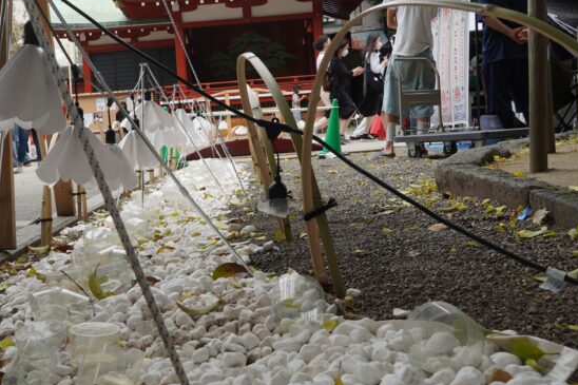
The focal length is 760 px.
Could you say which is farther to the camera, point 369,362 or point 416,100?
point 416,100

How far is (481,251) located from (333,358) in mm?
1060

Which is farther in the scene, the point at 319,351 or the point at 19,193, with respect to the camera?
the point at 19,193

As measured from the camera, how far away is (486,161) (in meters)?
4.30

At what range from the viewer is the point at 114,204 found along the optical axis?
3.24ft

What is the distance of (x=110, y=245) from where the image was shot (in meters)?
2.51

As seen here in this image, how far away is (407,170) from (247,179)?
3.62 ft

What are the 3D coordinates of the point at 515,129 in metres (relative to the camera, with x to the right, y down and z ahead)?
(1.73, -0.49, 6.04)

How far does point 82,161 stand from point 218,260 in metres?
0.83

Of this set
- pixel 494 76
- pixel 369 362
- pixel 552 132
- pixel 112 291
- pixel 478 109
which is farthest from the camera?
pixel 478 109

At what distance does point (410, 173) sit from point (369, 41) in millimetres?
6032

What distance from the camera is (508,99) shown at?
19.3 ft

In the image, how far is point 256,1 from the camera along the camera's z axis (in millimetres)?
15360

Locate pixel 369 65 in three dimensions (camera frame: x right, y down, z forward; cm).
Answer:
(103, -164, 994)

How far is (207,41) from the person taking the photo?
16.6m

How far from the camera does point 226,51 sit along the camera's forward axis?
16.5 meters

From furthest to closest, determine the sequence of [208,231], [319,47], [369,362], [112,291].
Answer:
[319,47] > [208,231] > [112,291] > [369,362]

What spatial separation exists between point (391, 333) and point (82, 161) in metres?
0.80

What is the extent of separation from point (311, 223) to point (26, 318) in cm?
79

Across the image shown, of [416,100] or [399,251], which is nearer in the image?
[399,251]

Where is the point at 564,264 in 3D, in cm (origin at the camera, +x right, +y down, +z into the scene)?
(75, 20, 216)

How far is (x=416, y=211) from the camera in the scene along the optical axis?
3344mm

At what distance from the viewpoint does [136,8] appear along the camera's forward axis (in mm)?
14922
